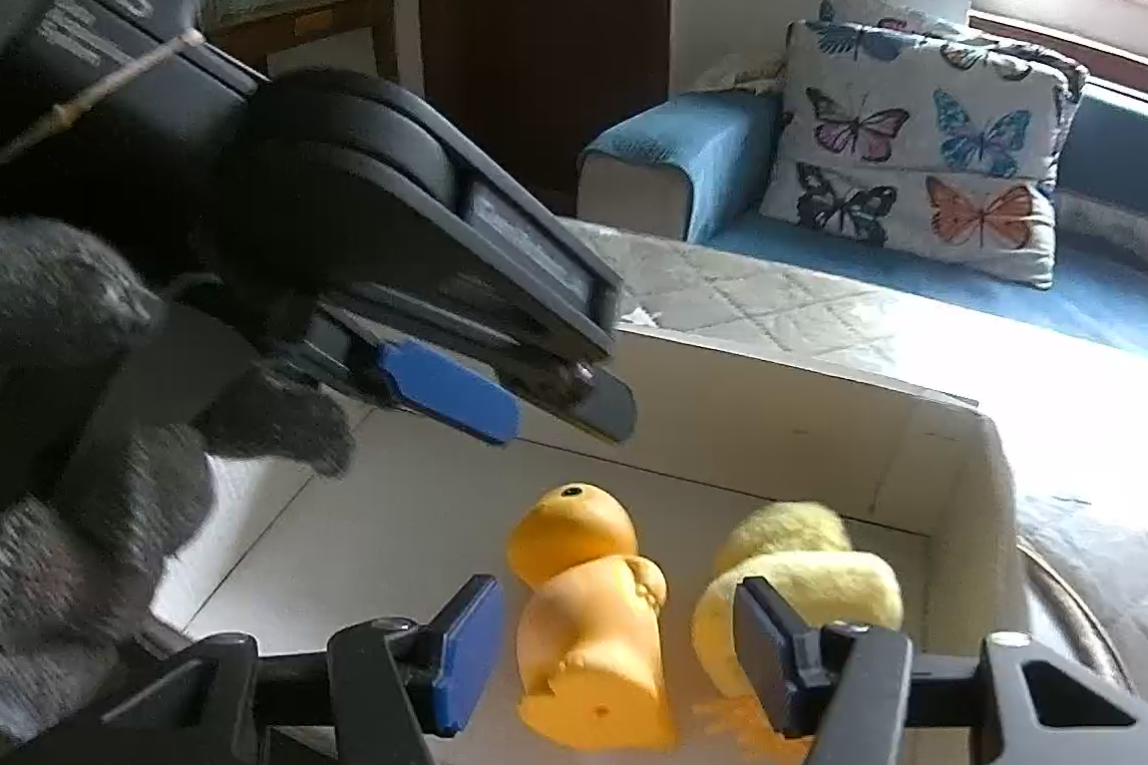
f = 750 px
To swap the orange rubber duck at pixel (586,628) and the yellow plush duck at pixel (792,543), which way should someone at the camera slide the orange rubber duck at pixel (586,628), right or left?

right

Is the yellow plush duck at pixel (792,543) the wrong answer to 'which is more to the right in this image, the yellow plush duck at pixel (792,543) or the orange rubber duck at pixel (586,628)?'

no

